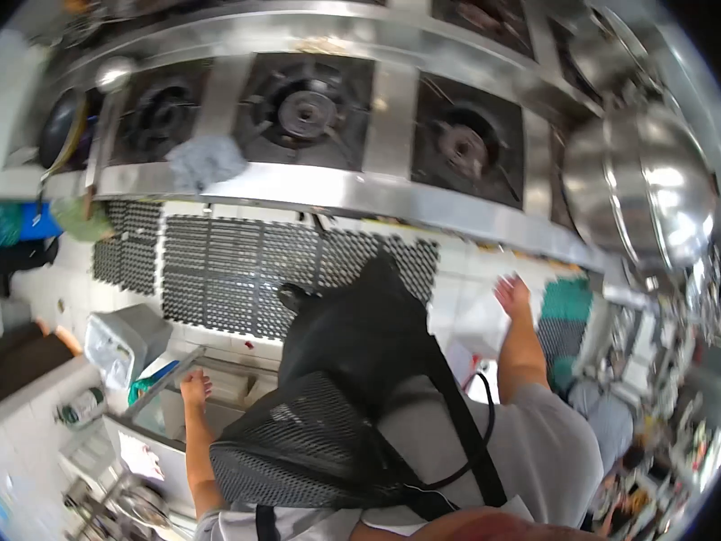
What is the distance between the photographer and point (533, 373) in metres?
0.382

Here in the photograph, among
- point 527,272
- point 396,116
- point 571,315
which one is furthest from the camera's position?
point 571,315

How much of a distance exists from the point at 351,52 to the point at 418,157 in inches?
12.02

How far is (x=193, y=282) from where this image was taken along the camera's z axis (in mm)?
1246

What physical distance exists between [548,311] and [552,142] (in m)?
1.331

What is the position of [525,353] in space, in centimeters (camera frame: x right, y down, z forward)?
(31.0, 14.9, 43.3)

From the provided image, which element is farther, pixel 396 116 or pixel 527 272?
pixel 527 272

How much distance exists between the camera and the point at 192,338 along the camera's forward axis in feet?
4.233

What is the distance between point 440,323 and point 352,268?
53.5cm

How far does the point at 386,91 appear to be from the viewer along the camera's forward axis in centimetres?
51.5

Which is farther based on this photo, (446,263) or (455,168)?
(446,263)

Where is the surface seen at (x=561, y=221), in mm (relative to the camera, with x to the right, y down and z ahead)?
(528, -132, 577)

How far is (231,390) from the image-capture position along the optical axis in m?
1.076

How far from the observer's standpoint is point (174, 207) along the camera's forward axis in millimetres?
1161

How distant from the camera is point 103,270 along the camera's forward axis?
1.114m

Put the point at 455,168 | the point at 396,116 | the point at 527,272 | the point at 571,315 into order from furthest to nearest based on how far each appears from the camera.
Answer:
the point at 571,315, the point at 527,272, the point at 455,168, the point at 396,116

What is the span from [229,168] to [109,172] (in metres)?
0.416

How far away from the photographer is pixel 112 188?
0.516m

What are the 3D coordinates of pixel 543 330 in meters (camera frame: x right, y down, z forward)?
(1.227, 0.379, 1.522)

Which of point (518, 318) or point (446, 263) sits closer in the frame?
point (518, 318)

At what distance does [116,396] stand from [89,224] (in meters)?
1.151

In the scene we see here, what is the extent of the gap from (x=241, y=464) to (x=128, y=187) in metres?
0.746

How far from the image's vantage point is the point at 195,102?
482 mm
